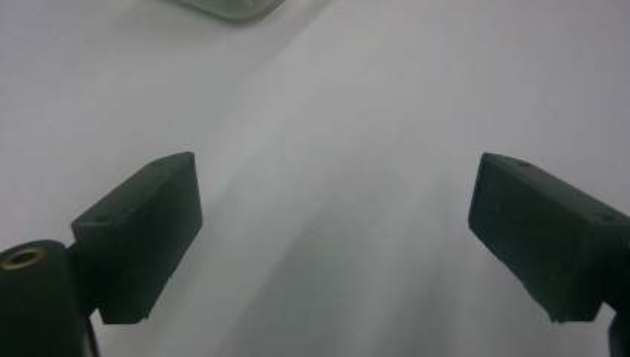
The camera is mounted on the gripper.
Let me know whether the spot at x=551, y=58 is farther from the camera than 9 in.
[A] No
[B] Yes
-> [A] No
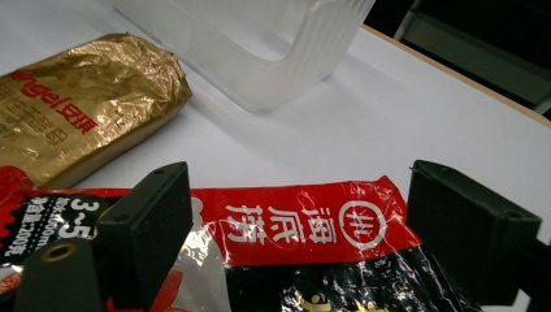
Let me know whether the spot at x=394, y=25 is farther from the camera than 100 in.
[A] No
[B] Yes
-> [A] No
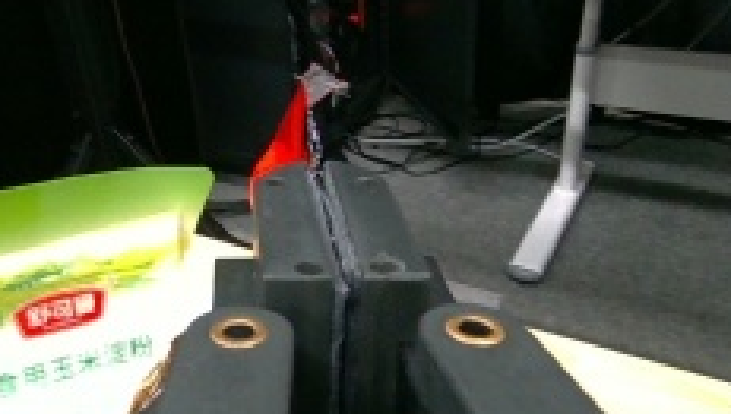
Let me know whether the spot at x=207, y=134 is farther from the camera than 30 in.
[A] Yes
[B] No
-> [A] Yes
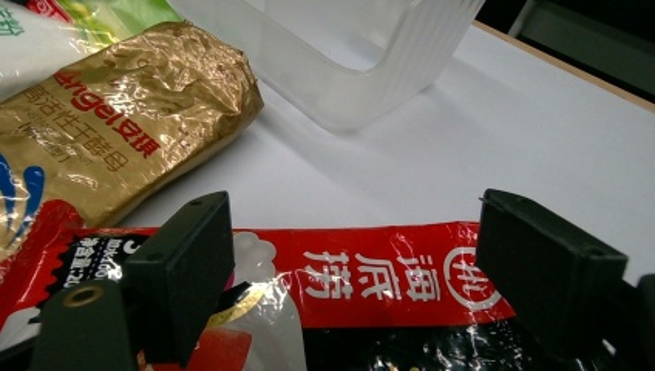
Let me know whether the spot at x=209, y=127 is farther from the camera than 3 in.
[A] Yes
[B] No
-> [A] Yes
